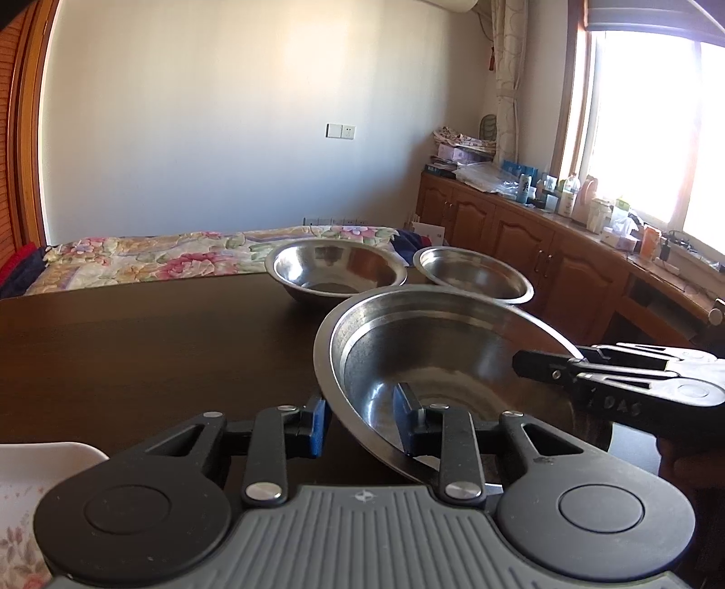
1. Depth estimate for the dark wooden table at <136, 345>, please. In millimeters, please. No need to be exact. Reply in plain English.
Looks like 226 millimeters.
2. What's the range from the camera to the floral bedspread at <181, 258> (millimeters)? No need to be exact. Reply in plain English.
Looks like 967 millimeters.
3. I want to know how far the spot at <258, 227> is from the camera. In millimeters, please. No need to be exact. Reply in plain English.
1898 millimeters from the camera.
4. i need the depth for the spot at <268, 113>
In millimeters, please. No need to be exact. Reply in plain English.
Maybe 1579 millimeters.
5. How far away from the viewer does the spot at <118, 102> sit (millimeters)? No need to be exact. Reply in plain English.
Somewhere near 1197 millimeters.
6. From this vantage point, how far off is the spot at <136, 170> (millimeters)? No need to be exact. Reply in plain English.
1447 millimeters or so.
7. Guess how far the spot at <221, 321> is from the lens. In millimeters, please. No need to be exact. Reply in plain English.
Close to 273 millimeters.
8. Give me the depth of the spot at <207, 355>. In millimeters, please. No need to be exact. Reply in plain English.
Around 234 millimeters.
